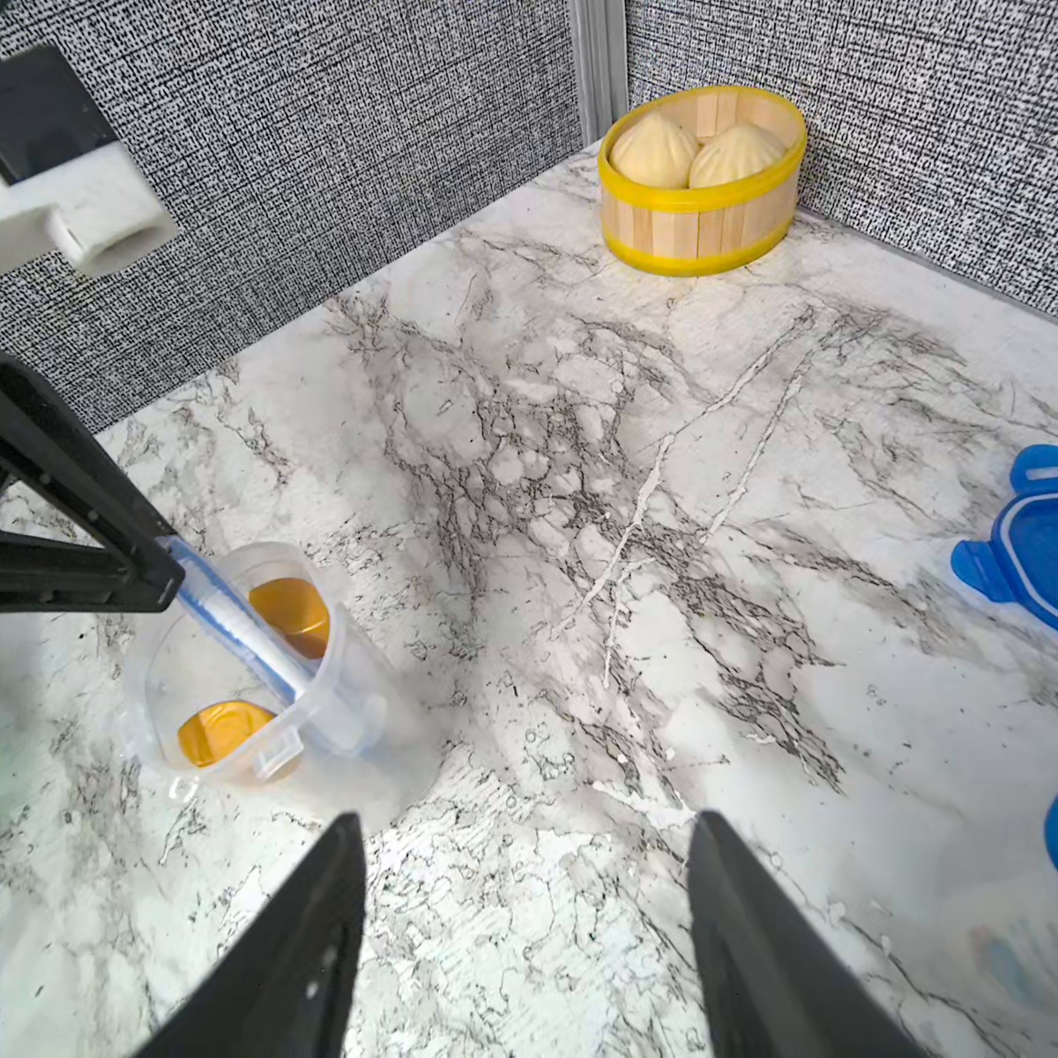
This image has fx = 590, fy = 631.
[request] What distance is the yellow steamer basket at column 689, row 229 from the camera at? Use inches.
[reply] around 18.4 inches
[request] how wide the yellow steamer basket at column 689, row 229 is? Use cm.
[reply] around 15.3 centimeters
